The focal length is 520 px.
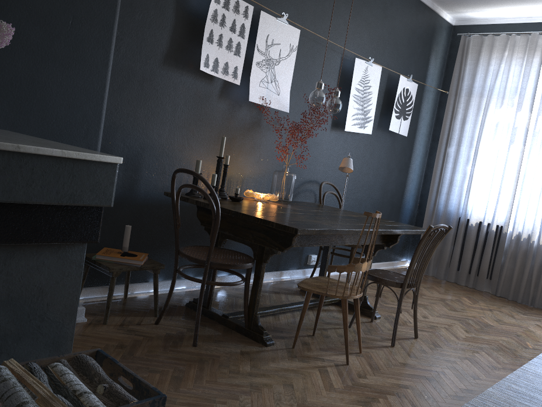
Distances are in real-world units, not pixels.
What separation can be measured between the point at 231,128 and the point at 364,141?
1819mm

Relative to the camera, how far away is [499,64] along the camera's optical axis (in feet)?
18.3

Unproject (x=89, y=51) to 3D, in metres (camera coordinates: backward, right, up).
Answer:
(-2.63, -0.91, 0.77)

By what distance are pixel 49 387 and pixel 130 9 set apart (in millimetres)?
2333

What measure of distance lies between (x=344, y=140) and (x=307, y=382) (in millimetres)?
2857

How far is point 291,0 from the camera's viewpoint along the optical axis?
405 cm

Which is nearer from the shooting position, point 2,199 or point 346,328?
point 2,199

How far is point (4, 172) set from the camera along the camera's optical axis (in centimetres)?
149

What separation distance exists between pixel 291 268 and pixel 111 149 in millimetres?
2113

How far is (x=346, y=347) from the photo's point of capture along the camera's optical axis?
2.85 m

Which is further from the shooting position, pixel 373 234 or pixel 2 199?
pixel 373 234

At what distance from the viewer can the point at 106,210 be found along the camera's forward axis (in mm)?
3203

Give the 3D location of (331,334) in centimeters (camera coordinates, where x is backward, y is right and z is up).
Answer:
(-333, 39, -84)

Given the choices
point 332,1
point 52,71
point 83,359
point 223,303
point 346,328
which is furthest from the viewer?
point 332,1

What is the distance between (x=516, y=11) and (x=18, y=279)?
560cm

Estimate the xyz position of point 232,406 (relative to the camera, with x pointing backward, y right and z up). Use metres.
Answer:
(-2.18, -0.16, -0.85)

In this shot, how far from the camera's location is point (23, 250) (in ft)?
5.30

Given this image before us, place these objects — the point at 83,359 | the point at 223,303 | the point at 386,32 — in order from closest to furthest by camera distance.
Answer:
the point at 83,359
the point at 223,303
the point at 386,32

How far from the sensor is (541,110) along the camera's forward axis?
17.2 feet

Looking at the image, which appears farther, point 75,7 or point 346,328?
point 346,328

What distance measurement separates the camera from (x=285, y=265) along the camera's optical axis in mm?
4617

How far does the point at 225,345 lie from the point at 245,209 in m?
0.78

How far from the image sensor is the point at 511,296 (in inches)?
211
